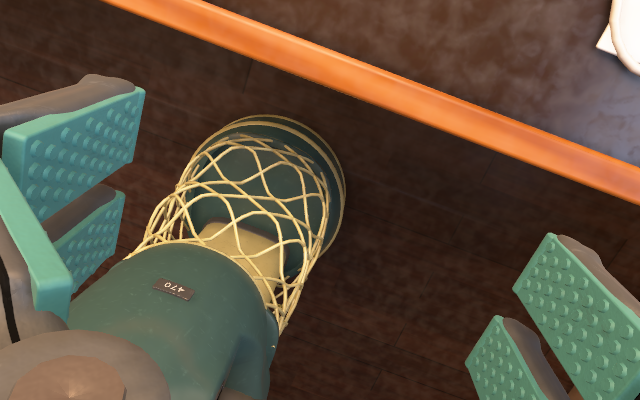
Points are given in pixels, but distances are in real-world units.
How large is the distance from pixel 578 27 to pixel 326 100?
0.917 metres

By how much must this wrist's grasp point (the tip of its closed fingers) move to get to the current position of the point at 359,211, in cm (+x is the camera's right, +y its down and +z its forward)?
(14.7, 3.1, 156.7)

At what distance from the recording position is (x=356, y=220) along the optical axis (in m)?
1.710

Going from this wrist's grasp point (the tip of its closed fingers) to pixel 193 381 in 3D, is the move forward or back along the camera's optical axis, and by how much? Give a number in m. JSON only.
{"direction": "forward", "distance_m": 0.467}

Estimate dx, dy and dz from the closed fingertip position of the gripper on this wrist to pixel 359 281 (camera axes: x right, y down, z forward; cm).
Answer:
(15.7, 31.4, 167.5)

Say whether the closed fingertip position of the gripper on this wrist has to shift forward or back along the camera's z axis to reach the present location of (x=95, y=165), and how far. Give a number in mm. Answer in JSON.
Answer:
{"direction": "back", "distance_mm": 31}

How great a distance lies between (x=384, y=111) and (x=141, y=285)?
108.2 centimetres

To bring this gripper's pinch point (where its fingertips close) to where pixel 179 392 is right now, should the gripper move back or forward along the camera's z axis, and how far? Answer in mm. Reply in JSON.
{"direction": "forward", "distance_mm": 444}

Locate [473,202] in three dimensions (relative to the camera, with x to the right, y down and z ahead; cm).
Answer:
(55.6, 0.9, 163.4)

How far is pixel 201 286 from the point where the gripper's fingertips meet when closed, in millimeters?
656

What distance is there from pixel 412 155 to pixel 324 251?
1.513 feet

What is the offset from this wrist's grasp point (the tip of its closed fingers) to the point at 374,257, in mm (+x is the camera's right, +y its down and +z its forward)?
(211, 212, 1629)

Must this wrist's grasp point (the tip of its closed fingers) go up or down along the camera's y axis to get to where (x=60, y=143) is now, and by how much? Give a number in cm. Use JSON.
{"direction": "up", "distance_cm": 2.2}

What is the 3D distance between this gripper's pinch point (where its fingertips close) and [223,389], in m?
0.607

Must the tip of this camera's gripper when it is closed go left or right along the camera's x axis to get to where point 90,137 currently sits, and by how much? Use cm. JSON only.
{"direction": "left", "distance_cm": 4.8}

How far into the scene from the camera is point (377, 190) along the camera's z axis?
1658 millimetres

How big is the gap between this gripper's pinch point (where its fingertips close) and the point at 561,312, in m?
0.062

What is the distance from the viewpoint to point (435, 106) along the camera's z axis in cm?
77.5

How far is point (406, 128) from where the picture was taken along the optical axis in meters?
1.565

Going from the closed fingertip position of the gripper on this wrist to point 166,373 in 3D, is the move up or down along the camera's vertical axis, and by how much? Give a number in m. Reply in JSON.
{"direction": "down", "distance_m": 0.210}
